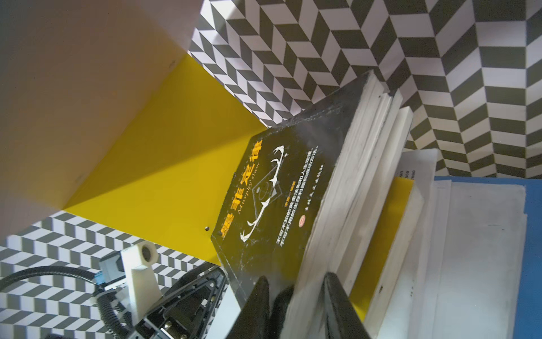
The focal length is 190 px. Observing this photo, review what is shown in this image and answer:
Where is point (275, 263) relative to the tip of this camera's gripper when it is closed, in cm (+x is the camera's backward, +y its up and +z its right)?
(-0.9, 0.4, 0.0)

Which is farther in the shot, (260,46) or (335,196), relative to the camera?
(260,46)

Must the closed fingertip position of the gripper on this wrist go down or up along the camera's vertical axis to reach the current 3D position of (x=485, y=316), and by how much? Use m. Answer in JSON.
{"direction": "down", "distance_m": 0.054}

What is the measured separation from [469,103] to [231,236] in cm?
28.7

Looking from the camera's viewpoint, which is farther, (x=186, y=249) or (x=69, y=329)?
(x=69, y=329)

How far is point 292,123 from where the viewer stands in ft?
0.557

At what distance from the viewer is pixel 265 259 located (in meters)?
0.116

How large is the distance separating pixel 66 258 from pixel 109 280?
0.353 metres

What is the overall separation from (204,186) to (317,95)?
0.708 feet

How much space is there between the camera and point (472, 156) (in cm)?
26.2

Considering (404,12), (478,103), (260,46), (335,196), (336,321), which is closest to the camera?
(336,321)

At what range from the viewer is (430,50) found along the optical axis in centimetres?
18.4

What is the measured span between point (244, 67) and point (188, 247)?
0.285m

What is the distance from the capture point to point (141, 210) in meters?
0.222

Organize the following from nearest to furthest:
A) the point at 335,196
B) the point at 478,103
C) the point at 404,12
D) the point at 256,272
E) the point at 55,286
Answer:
the point at 335,196 → the point at 256,272 → the point at 404,12 → the point at 478,103 → the point at 55,286

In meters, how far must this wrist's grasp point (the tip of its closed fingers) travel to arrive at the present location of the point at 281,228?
0.028

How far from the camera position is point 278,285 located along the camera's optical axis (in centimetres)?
9.5

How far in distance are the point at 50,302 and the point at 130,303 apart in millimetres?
408

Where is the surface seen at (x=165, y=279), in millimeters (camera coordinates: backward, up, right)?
(-547, -289, -315)

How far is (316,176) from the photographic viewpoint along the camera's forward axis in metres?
0.107

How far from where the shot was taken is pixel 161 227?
0.768ft

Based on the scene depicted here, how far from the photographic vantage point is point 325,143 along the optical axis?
11.4 cm

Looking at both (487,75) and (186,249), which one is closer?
(487,75)

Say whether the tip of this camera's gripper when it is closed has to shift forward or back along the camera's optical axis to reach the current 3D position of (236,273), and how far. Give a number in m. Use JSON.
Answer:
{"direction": "forward", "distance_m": 0.047}

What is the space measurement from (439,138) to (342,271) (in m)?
0.271

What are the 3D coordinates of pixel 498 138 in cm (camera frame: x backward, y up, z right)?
(-22.3, 3.8, 26.4)

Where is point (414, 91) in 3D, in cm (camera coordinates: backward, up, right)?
(-22.5, 9.0, 16.7)
